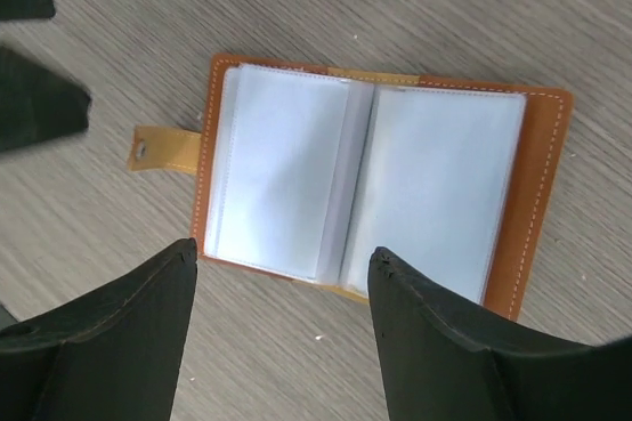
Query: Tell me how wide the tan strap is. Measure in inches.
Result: 0.8 in
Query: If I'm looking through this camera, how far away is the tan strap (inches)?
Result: 8.7 in
